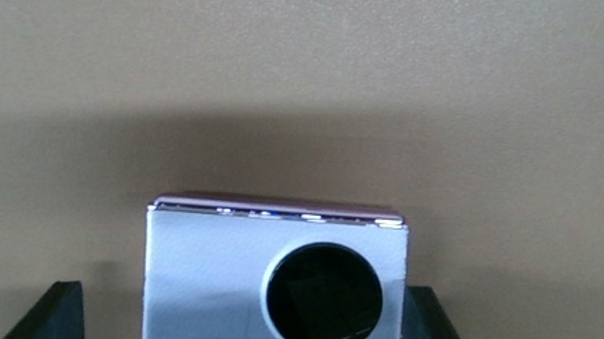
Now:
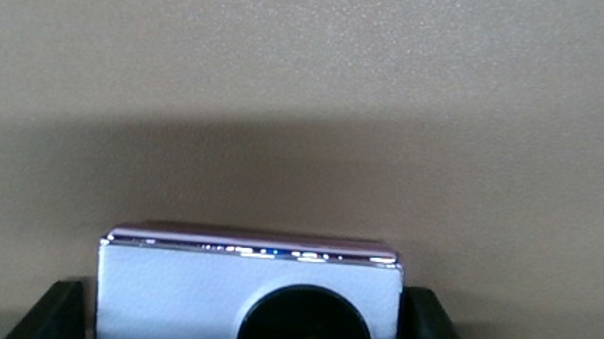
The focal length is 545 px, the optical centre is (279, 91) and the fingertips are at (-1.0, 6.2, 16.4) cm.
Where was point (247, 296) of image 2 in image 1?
[276, 252]
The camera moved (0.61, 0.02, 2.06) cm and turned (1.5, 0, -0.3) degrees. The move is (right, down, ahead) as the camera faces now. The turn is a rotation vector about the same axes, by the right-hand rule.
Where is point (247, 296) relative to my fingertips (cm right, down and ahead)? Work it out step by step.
In image 1: (276, 252)
Lens distortion: small
With the camera's turn undone = (276, 252) rotated by (-1.5, 0, 0.3) degrees = (275, 268)
Disparity in x = 275 - 247 = 28 px
Pixels from centre = 275 - 279 = -4 px
Depth = (focal length * move right - pixels from centre * move ahead) / disparity = (545 * 0.61 - (-4) * 2.06) / 28 = (332.45 - (-8.24)) / 28 = 340.69 / 28 = 12.2 cm
Right of the camera = (x - centre x) * depth / focal length = (247 - 279) * 12.2 / 545 = -0.7 cm
Down from the camera = (y - centre y) * depth / focal length = (296 - 91) * 12.2 / 545 = 4.6 cm
From the fingertips = (right, down, depth) - fingertips = (-0.7, 4.6, 12.2) - (-1.0, 6.2, 16.4) = (0.3, -1.6, -4.2) cm
Would the fingertips close on that exact spot? no
